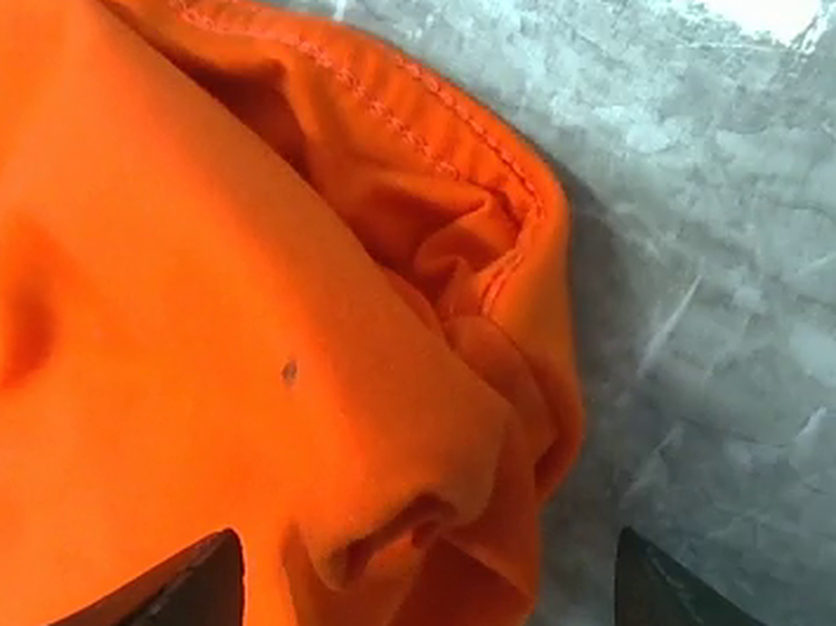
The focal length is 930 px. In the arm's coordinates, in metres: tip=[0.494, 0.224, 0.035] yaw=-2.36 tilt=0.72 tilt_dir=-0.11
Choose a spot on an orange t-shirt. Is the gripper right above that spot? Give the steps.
Orange t-shirt: pixel (111, 398)
Where the gripper would land: (425, 554)
Gap right in the picture ≈ -0.062 m
Gap up in the picture ≈ 0.020 m
Picture right, in the arm's axes = (cos(yaw), sin(yaw)) = (cos(-2.36), sin(-2.36)) = (-0.710, -0.704)
Picture up, in the arm's axes = (-sin(yaw), cos(yaw)) = (0.704, -0.710)
Move = gap right × picture right + gap up × picture up = -0.062 × (-0.710, -0.704) + 0.020 × (0.704, -0.710) = (0.058, 0.029) m
Goal = tip + move = (0.494, 0.224) + (0.058, 0.029) = (0.552, 0.253) m
Distance to move = √(0.058² + 0.029²) = 0.065 m
Lined up (within 0.02 m)? 0.065 ≥ 0.02, so no
